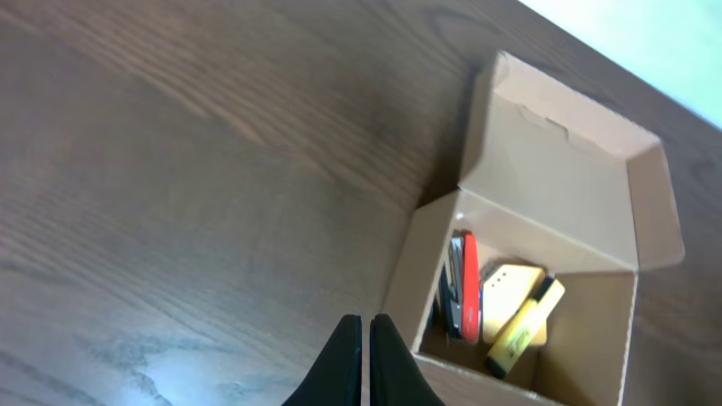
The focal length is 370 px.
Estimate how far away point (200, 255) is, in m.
0.328
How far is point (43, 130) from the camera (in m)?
0.315
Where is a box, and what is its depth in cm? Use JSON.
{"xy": [562, 199], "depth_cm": 33.5}
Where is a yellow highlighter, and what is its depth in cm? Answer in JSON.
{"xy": [527, 321], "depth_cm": 36.4}
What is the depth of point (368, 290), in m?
0.362
